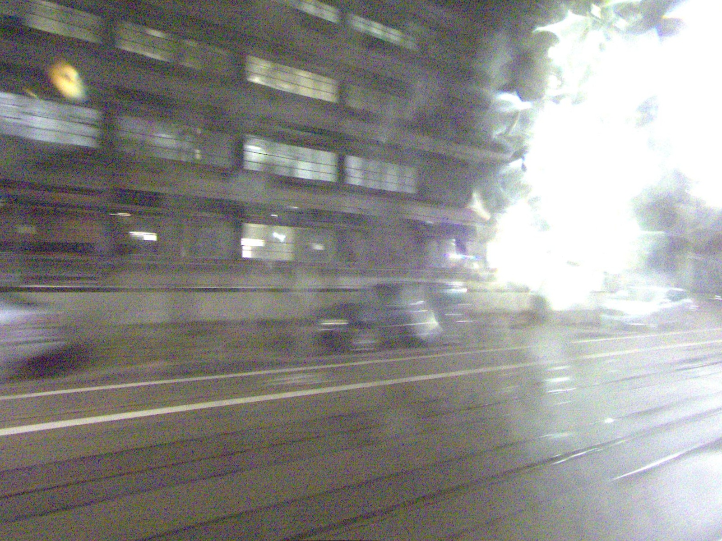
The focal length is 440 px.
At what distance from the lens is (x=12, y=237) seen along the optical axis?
55.9ft

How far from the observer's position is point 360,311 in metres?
9.55

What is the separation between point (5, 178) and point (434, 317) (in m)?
17.5

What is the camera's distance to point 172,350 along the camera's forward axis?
754cm

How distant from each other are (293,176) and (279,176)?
743 mm

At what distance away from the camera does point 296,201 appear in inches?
918

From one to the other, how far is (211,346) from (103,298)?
472cm

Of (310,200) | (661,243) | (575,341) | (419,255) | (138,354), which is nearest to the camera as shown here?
(138,354)

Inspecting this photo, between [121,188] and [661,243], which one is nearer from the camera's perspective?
[121,188]

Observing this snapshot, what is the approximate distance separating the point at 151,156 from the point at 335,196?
1674 cm

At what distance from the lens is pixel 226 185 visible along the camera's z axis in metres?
21.3

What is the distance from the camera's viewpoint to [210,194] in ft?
68.6

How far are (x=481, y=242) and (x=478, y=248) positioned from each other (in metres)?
0.47

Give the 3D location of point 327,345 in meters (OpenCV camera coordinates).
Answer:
(-0.73, 1.56, 9.62)

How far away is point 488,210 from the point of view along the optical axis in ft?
104

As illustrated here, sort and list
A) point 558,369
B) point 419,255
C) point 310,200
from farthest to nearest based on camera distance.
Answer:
1. point 419,255
2. point 310,200
3. point 558,369

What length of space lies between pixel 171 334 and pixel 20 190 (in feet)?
40.6

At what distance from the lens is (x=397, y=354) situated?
9.72m

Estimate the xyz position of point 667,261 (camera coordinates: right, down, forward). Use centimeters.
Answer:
(2415, -69, 3634)

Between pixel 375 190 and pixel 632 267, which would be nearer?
pixel 375 190

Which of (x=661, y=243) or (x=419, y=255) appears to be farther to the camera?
(x=661, y=243)

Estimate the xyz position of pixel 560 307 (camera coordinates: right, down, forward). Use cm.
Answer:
(928, 165, 2124)

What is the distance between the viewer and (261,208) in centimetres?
2246
